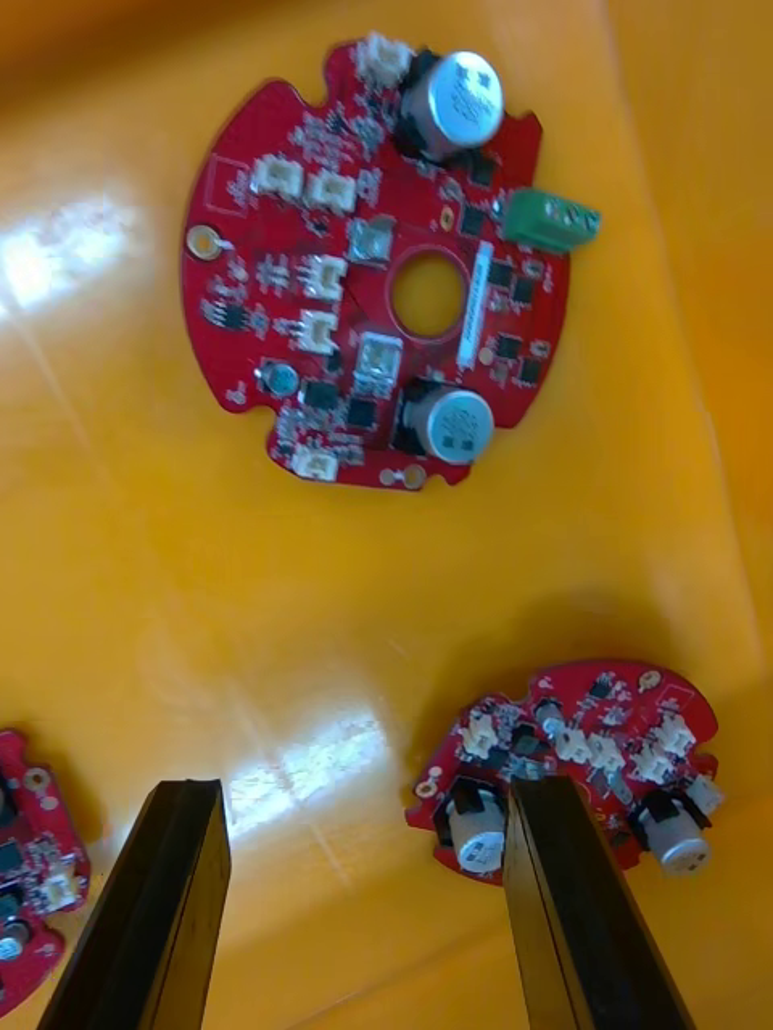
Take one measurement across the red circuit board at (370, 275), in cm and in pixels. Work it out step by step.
Real size ≈ 9.0 cm
Edge pixels: (190, 200), (554, 352)
Size in the image = √((554 − 190)² + (352 − 200)²) = 394 px
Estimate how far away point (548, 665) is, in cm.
18.3
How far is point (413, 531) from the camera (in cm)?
16.4
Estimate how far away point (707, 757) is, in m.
0.191
